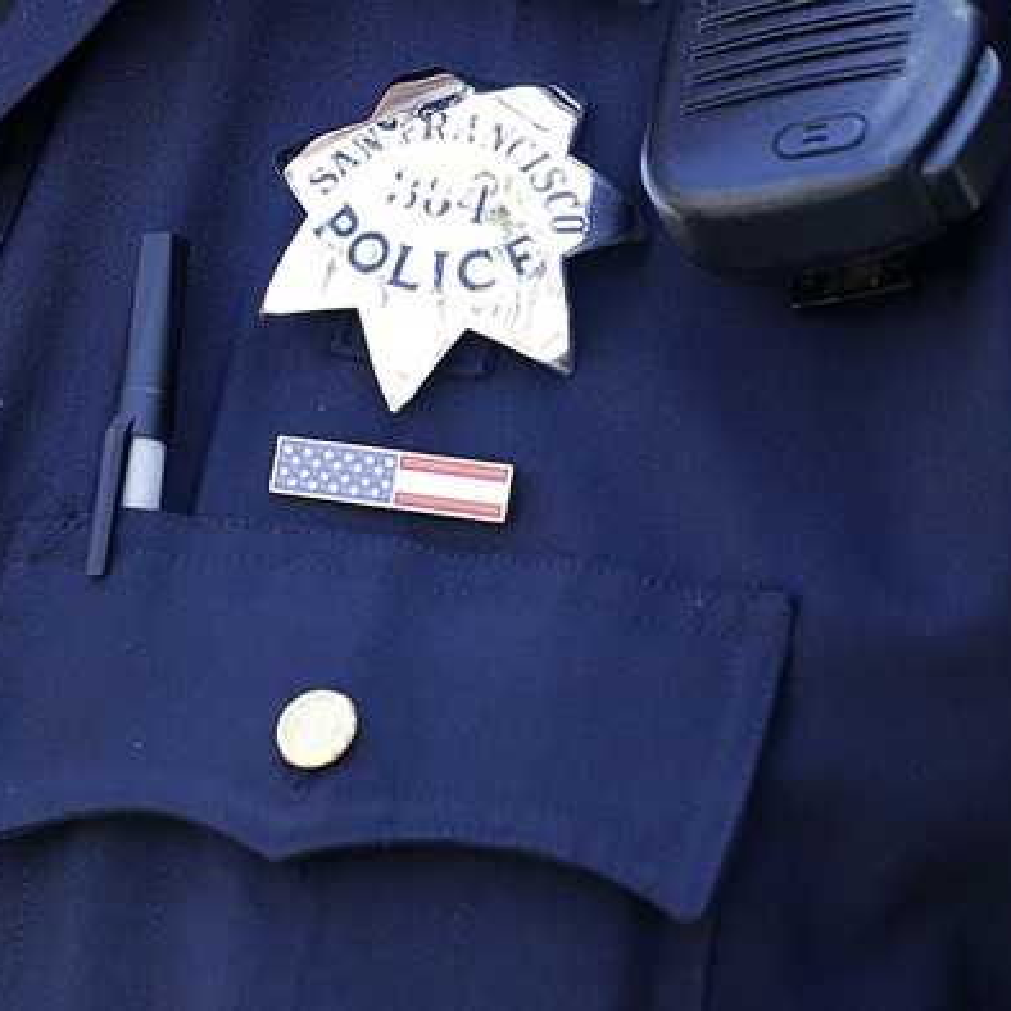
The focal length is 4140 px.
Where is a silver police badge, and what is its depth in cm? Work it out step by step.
Position in the image: (447, 224)
Opposite edges: (265, 293), (596, 173)
Span in the image = √((596 − 265)² + (293 − 173)²) = 352 px
Real span ≈ 6.4 cm
Depth = focal length × real span ÷ span in the image = 4140 × 6.4 ÷ 352 = 75.3 cm
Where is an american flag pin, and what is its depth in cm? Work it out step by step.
Position in the image: (391, 478)
Opposite edges: (273, 463), (506, 493)
Span in the image = √((506 − 273)² + (493 − 463)²) = 235 px
Real span ≈ 4.2 cm
Depth = focal length × real span ÷ span in the image = 4140 × 4.2 ÷ 235 = 74.0 cm
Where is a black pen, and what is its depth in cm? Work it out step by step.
Position in the image: (142, 393)
Opposite edges: (109, 570), (173, 234)
Span in the image = √((173 − 109)² + (570 − 234)²) = 342 px
Real span ≈ 6.3 cm
Depth = focal length × real span ÷ span in the image = 4140 × 6.3 ÷ 342 = 76.3 cm
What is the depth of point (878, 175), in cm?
69.9
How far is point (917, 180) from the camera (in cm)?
69.9
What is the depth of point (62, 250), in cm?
79.3
